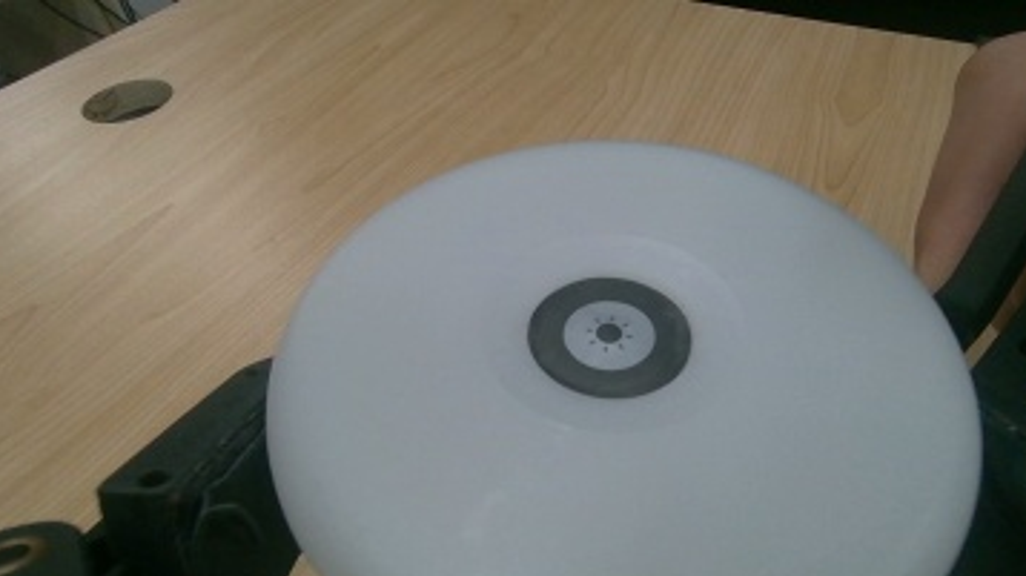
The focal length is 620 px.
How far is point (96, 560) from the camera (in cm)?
6.1
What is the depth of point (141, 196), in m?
0.295
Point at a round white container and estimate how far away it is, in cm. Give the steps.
Pixel: (626, 416)
Endpoints: (267, 415), (975, 415)
Size in pixels = 975 - 267 = 708 px
Real size ~ 7.1 cm
Distance from the camera = focal length * real size / size in pixels = 620 * 7.1 / 708 = 6.2 cm
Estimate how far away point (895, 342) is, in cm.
6.5
